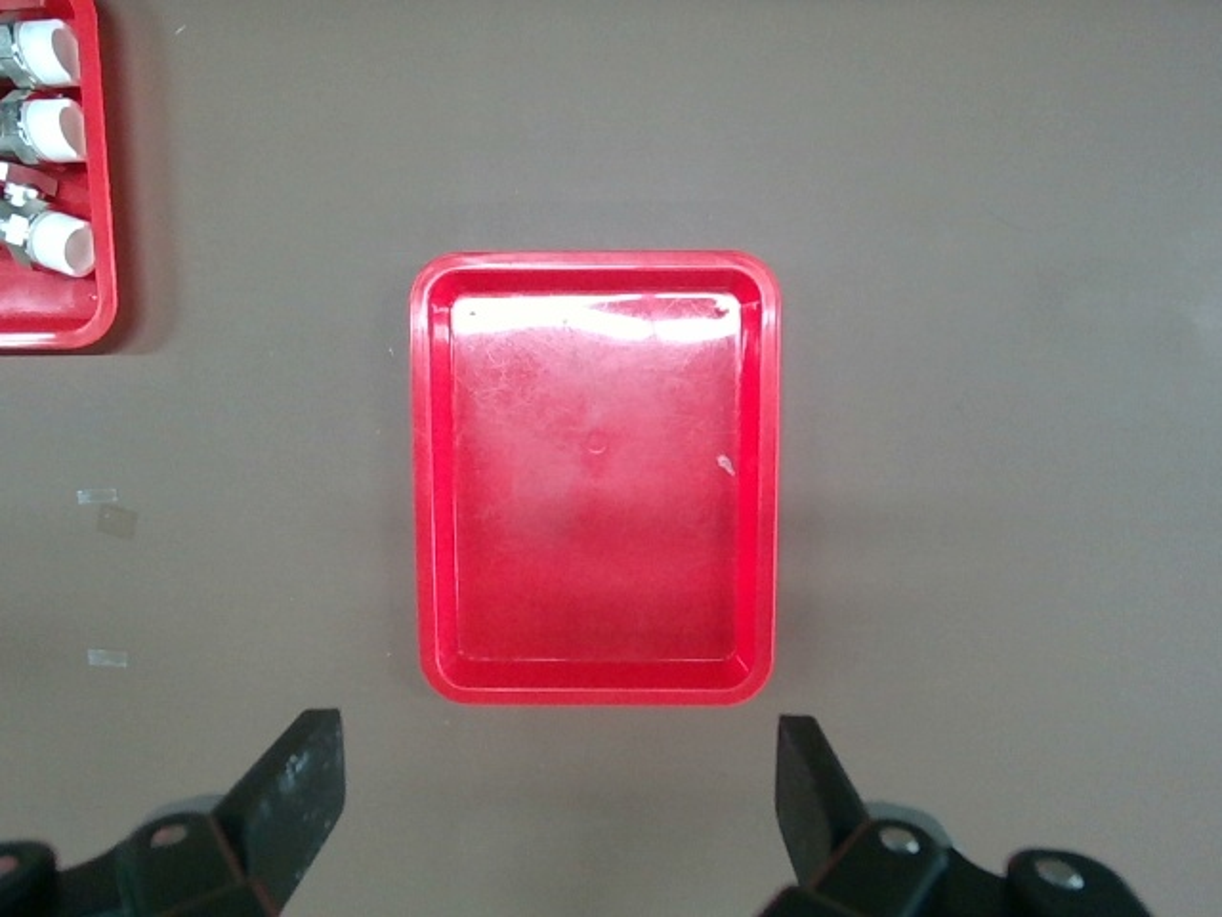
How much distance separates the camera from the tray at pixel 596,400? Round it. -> 56 cm
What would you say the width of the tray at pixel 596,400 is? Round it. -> 26 cm
